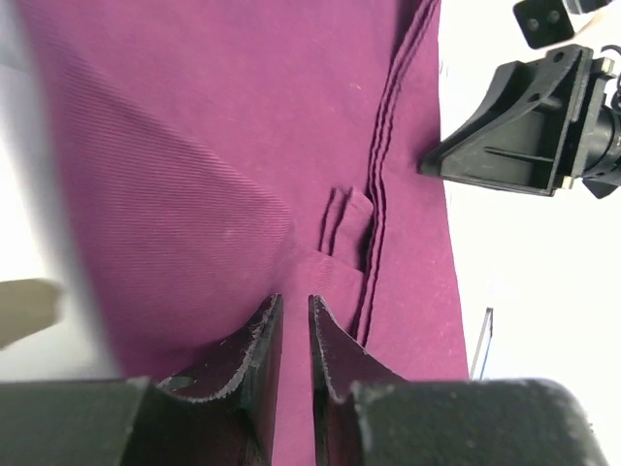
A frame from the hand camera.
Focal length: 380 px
how much further is point (190, 50) than point (89, 141) from the cam
(in cm)
2.2 cm.

Estimate how far from the lens point (28, 191) is. (in cm)
7.8 cm.

how much further is point (552, 202) than point (14, 298) from the cam
(in cm)
58.5 cm.

Distance of point (539, 61) from the lens, in cm?
27.9 cm.

